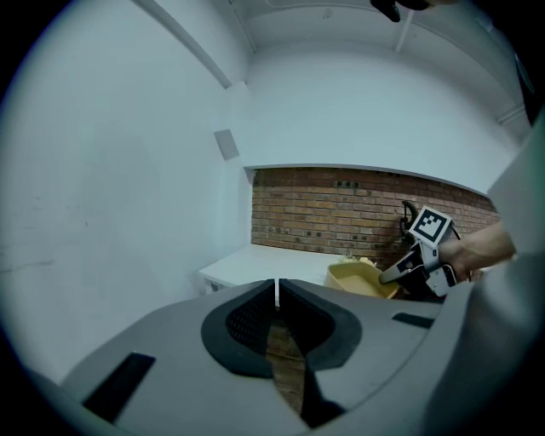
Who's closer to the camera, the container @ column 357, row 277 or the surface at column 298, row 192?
the container @ column 357, row 277

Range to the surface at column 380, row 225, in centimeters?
85.7 centimeters

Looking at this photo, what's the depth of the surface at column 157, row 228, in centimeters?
54.6 centimeters

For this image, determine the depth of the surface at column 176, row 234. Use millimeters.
656 millimeters

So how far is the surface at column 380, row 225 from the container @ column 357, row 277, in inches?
34.0 inches

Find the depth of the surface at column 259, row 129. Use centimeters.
94.9 centimeters

